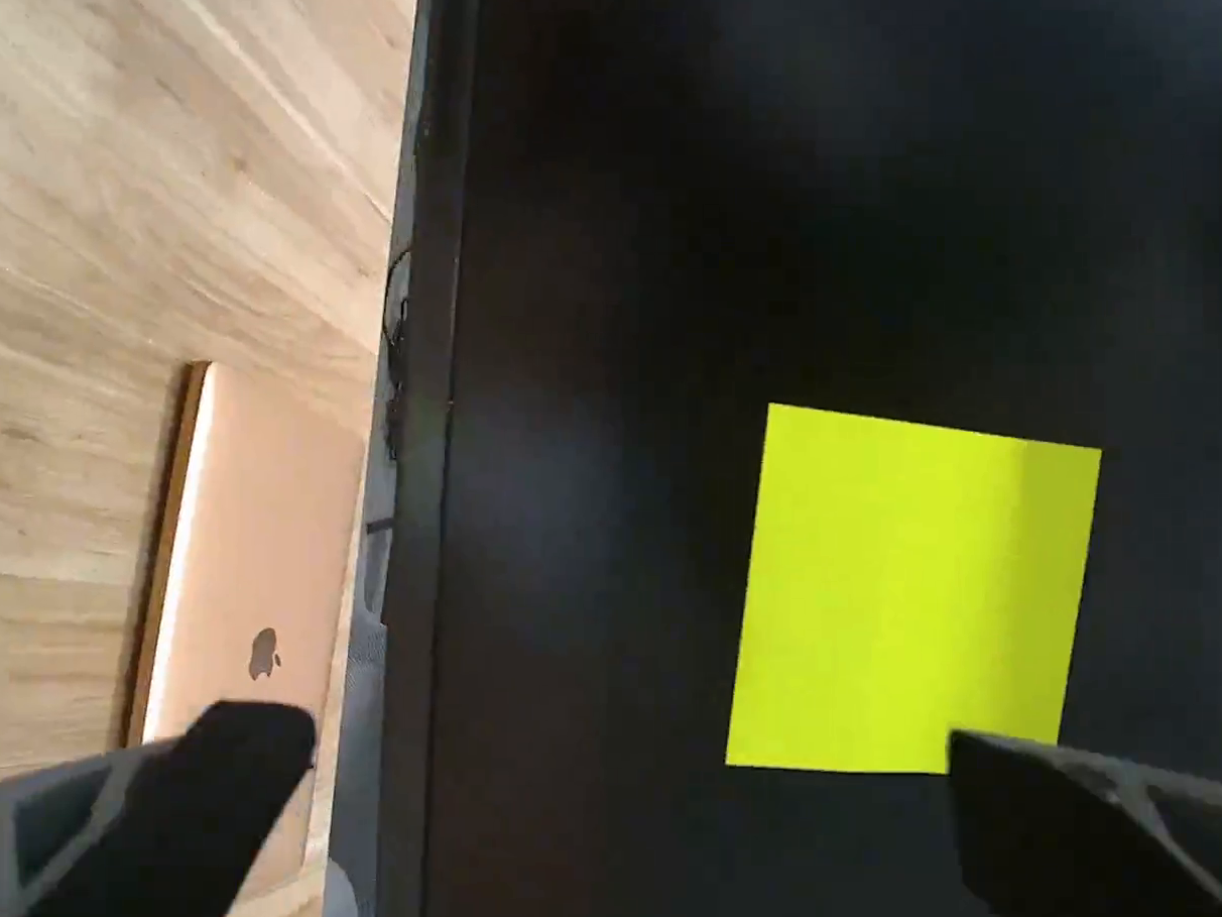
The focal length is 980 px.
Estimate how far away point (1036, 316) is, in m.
0.214
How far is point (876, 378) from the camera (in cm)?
22.3
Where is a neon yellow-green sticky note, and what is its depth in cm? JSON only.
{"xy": [913, 592], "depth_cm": 21.2}
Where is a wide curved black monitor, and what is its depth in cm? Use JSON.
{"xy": [1159, 49], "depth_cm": 20.6}
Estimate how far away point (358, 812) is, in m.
1.013
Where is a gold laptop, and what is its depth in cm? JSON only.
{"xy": [255, 601], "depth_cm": 55.6}
